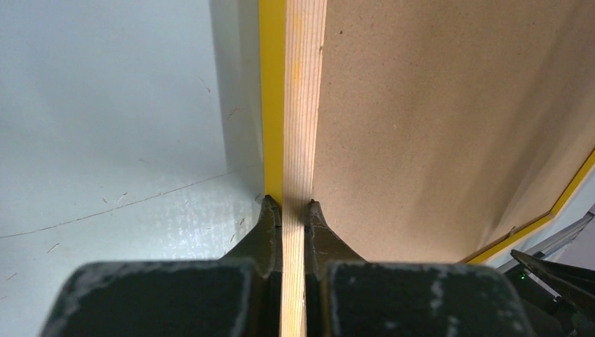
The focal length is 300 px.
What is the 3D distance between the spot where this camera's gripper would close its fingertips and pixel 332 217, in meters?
0.04

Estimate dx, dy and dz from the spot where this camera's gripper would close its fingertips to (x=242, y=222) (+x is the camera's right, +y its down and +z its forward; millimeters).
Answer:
(-27, 8, 3)

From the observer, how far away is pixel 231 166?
0.13 metres

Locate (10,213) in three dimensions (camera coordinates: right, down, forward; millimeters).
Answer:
(-95, 15, 98)

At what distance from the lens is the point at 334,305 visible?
32 mm

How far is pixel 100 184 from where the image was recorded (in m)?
0.11

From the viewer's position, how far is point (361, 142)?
158 mm

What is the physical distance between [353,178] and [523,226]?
377 millimetres

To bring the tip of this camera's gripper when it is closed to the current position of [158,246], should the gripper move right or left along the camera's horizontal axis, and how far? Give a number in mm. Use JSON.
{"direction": "left", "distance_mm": 62}

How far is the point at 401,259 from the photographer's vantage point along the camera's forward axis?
0.840 feet

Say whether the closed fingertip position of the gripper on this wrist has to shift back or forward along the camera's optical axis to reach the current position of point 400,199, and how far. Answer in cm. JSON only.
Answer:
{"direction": "forward", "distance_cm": 5.7}

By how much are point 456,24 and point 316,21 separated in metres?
0.09

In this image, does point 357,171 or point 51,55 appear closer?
point 51,55

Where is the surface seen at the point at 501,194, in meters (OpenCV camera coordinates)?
(0.206, 0.026, 0.305)

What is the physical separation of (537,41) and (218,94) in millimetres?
210

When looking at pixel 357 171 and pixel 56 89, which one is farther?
pixel 357 171

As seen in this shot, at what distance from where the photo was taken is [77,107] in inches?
3.60

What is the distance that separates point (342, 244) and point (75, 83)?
0.09m

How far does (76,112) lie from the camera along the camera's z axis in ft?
0.30

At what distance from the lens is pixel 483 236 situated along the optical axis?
0.34m

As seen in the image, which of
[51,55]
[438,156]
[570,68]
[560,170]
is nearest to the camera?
[51,55]

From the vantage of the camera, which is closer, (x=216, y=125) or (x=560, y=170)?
(x=216, y=125)

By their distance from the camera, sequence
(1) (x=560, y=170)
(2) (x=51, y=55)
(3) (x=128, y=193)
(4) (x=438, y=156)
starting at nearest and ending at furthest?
(2) (x=51, y=55)
(3) (x=128, y=193)
(4) (x=438, y=156)
(1) (x=560, y=170)

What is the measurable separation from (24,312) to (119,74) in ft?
0.35

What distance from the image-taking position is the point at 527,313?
12.93 inches

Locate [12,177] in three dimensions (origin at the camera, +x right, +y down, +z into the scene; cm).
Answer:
(-8.9, 0.3, 9.3)

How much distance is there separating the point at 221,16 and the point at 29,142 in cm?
7.0
